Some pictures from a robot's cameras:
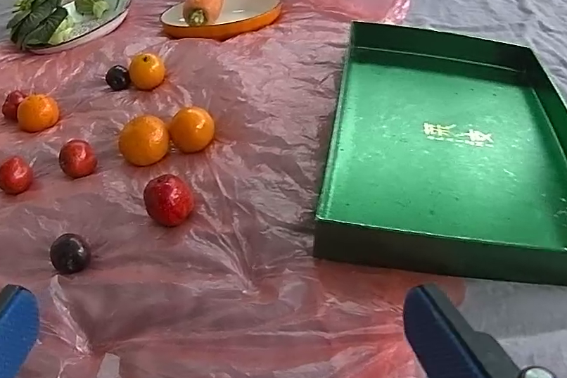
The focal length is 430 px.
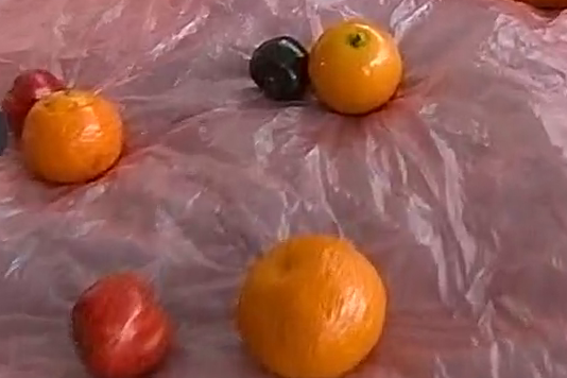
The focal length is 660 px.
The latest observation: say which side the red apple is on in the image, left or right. left
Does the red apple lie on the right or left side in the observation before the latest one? left
